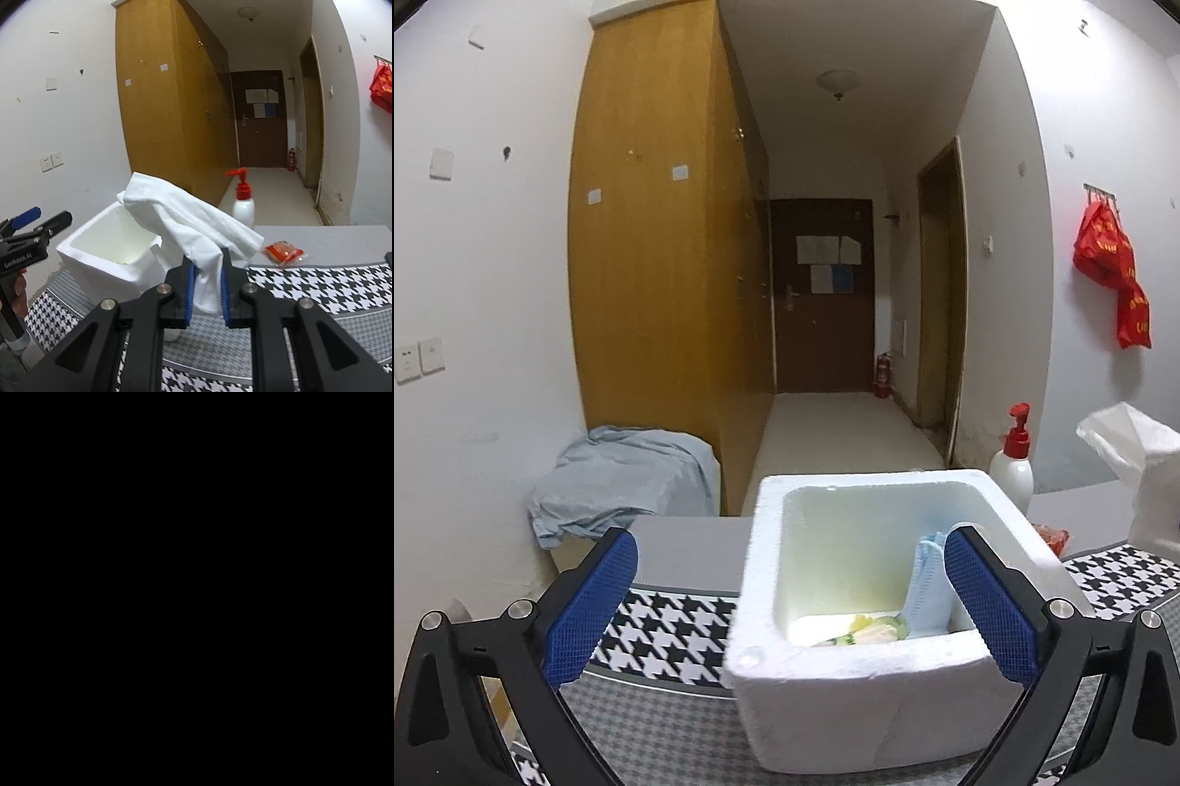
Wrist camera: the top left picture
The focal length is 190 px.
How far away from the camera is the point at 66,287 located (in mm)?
337

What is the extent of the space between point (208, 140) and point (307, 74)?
1762mm

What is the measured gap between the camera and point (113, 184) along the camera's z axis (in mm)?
1434

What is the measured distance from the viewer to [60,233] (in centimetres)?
96.0

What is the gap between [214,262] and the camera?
0.347 ft

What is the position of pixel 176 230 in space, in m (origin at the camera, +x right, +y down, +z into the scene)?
(-0.013, 0.021, 0.114)

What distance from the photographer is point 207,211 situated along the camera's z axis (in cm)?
12.7

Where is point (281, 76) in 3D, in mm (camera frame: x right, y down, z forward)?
(1608, -2335, 2735)

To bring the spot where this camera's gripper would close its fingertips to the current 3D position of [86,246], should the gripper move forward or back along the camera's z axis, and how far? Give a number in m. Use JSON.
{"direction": "forward", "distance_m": 0.137}

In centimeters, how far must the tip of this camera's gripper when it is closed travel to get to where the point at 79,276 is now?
21.7

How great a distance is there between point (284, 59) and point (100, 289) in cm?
408.1

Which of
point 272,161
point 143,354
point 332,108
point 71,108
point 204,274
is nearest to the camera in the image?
point 143,354

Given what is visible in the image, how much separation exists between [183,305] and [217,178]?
225.3 centimetres

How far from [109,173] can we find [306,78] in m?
2.66

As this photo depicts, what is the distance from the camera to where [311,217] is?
173.2 centimetres

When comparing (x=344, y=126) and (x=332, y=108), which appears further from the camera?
(x=332, y=108)

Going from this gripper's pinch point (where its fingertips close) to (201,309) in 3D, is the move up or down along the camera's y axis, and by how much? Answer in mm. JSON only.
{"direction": "down", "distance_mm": 35}

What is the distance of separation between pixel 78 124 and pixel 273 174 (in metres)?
3.08

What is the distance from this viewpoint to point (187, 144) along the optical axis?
1411 millimetres

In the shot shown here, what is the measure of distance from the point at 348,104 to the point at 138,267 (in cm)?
152.9

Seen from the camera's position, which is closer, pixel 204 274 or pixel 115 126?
pixel 204 274

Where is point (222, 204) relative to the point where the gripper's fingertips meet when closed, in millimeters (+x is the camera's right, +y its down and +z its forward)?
(329, 73, 2195)

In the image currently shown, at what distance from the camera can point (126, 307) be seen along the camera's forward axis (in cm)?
6.5

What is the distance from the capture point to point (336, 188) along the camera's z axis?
1286 mm

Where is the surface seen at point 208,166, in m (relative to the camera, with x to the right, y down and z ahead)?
(0.126, -0.303, 1.910)

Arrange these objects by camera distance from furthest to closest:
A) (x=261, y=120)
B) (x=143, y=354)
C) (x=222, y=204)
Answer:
(x=261, y=120) → (x=222, y=204) → (x=143, y=354)

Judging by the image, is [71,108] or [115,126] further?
[115,126]
